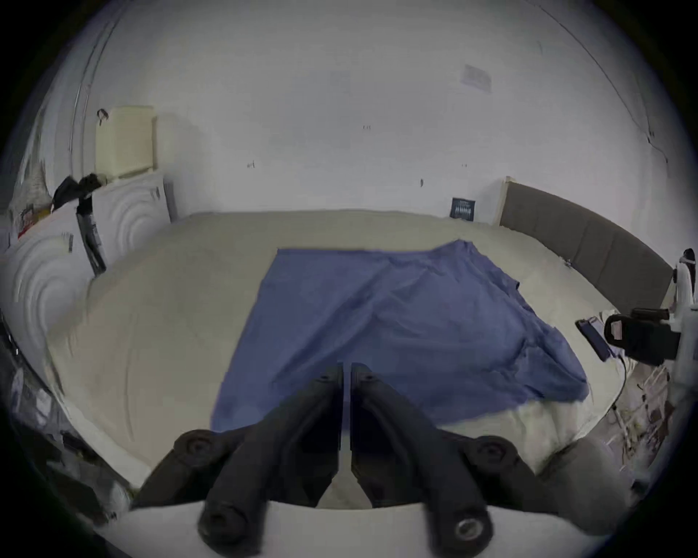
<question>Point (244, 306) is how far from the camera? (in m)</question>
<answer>It's roughly 0.342 m from the lens.</answer>
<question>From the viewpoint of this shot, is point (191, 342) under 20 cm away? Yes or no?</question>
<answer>no</answer>
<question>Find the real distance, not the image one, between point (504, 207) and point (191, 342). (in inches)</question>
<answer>About 61.5 in.</answer>
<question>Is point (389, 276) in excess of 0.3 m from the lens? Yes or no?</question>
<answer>yes</answer>
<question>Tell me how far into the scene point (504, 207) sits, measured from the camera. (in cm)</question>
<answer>Point (504, 207) sits about 102.4 cm away.</answer>
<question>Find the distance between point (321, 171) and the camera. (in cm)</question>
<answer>101.0 cm from the camera.</answer>
